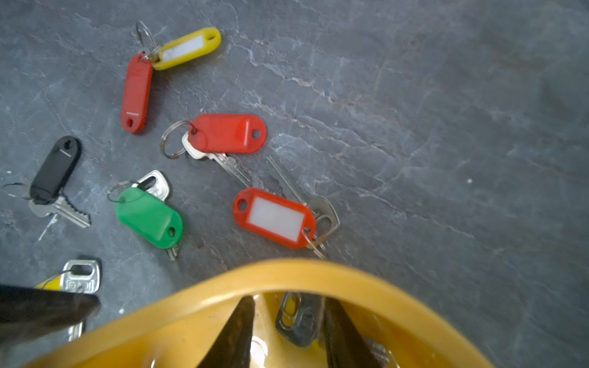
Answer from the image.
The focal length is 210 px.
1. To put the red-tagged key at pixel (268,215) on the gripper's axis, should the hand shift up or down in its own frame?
up
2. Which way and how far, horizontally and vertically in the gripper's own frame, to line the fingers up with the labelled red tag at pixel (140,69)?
left: 3.8 in; up: 3.5 in
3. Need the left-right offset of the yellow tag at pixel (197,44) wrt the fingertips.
left: 2.3 in
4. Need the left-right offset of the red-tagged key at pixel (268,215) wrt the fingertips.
left: 0.5 in
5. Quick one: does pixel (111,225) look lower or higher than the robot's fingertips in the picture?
higher
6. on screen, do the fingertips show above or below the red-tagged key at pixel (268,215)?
below
